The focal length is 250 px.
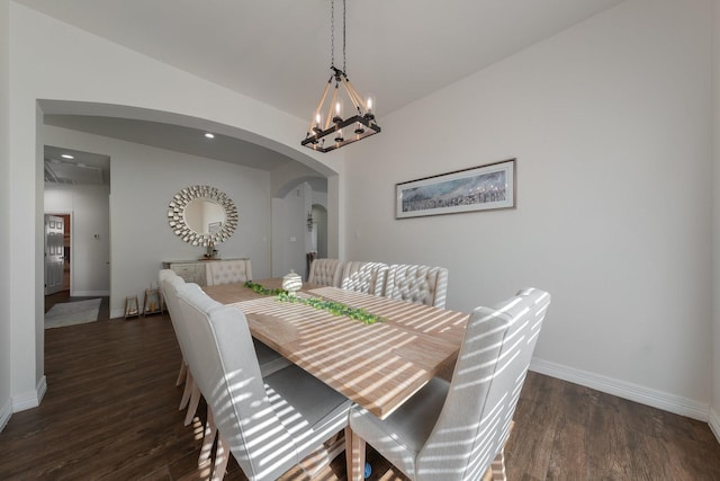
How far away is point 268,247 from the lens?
5.43 m

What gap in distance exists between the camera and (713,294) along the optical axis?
1490mm

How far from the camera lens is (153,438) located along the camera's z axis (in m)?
1.42

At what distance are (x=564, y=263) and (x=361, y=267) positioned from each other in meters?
1.70

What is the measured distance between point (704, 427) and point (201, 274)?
5381 millimetres

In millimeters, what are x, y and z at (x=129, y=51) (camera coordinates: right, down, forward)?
(-1963, -1613, 2111)

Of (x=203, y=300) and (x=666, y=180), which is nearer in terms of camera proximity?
(x=203, y=300)

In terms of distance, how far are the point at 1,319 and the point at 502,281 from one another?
12.0 feet

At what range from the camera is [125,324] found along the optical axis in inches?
133

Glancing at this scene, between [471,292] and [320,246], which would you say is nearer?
[471,292]

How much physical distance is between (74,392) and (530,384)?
347 cm

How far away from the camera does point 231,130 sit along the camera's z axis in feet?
9.11

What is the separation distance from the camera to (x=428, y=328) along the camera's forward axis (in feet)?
4.18

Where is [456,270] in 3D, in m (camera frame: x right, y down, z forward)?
(1.01, 0.32, 2.59)

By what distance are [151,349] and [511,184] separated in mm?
3924

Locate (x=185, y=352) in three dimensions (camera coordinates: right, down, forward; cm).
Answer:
(-103, 66, 146)

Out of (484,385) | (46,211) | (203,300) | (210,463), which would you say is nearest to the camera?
(484,385)

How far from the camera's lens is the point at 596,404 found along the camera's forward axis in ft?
5.54

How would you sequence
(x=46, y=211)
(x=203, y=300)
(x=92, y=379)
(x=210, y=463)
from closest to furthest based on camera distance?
(x=203, y=300)
(x=210, y=463)
(x=92, y=379)
(x=46, y=211)

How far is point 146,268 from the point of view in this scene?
13.2 feet

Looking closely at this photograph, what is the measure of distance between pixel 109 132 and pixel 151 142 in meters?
0.47

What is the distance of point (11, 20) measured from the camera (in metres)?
1.68

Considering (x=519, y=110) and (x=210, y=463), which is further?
(x=519, y=110)
